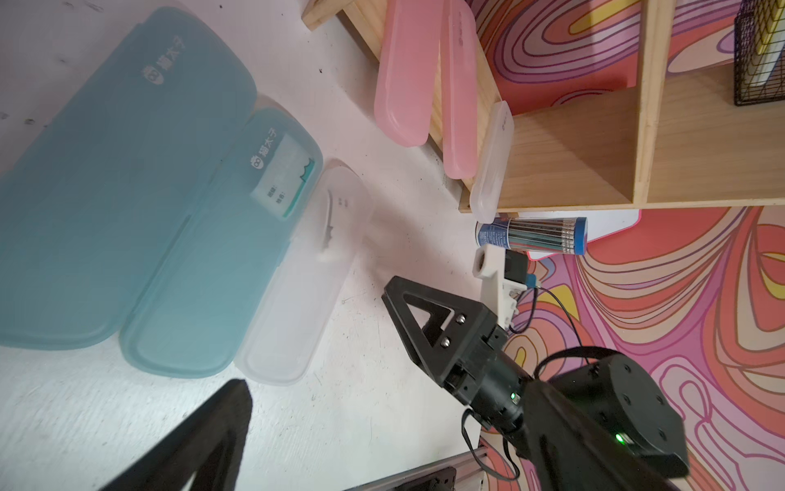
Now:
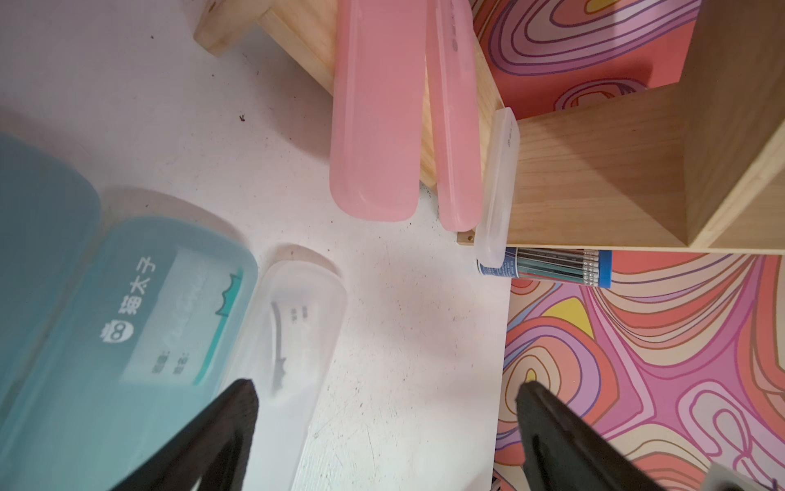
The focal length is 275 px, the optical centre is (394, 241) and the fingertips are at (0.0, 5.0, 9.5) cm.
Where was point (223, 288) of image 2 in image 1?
[305, 164]
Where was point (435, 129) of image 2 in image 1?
[443, 97]
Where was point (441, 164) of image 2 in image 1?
[446, 122]
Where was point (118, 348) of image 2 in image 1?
[256, 172]
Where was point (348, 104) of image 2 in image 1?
[390, 59]
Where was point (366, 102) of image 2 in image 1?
[400, 61]
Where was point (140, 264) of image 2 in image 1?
[270, 131]
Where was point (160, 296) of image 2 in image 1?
[276, 153]
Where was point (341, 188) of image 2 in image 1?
[381, 110]
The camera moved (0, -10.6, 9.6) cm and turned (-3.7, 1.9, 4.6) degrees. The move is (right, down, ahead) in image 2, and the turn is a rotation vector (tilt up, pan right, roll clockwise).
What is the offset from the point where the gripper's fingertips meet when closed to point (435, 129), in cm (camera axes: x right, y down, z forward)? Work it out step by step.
Same point in image 1: (443, 97)
Lens distortion: small, but non-square pixels can throw off triangulation
Estimated depth ≈ 25.7 cm
Right of the camera ≈ 3.9 cm
Down from the camera ≈ -9.8 cm
Offset = (right, down, depth) - fingertips = (3.9, -9.8, 25.7) - (0.0, 5.0, 9.5) = (3.9, -14.8, 16.2) cm
Between the fingers? no
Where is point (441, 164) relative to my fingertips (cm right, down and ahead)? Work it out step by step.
Same point in image 1: (446, 122)
Lens distortion: small, but non-square pixels can throw off triangulation
Estimated depth ≈ 26.1 cm
Right of the camera ≈ 4.5 cm
Down from the camera ≈ -6.8 cm
Offset = (right, down, depth) - fingertips = (4.5, -6.8, 26.1) - (0.0, 5.0, 9.5) = (4.5, -11.8, 16.6) cm
Between the fingers? no
